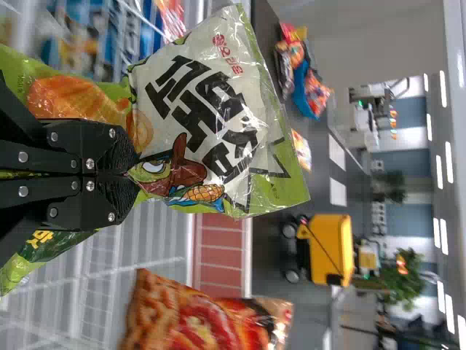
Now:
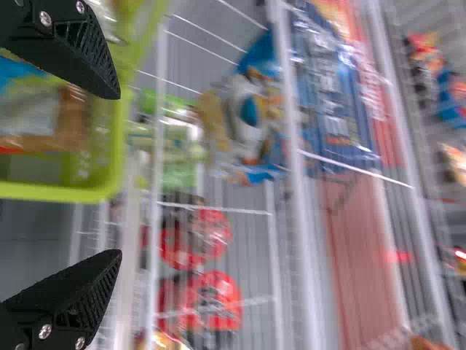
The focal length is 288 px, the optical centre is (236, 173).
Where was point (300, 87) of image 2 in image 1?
[104, 41]
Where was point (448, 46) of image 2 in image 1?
[314, 44]
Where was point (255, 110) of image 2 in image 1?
[58, 55]
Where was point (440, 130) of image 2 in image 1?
[291, 116]
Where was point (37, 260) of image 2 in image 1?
out of view
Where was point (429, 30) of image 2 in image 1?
[302, 25]
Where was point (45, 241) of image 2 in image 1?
out of view
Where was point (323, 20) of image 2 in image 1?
out of view
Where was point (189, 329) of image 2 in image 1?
out of view
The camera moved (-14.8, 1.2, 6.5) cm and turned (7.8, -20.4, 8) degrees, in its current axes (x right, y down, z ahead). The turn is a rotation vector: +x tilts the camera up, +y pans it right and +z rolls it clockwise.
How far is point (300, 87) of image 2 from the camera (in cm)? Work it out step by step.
In image 1: (104, 41)
Lens distortion: small
Without the rotation = (104, 41) rotated by (-7.8, 20.4, -8) degrees = (206, 106)
Parallax in x = 206 − 300 = -94 px
Pixels from centre = 206 − 236 = -30 px
Depth = (focal length × move right − pixels from centre × move ahead) / parallax = (288 × (-14.8) − (-30) × 6.5) / (-94) = (-4262.4 − (-195)) / (-94) = -4067.4 / (-94) = 43.3 cm
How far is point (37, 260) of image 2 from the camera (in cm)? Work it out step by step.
In image 1: out of view, so can't triangulate
Estimated depth ≈ 90.7 cm
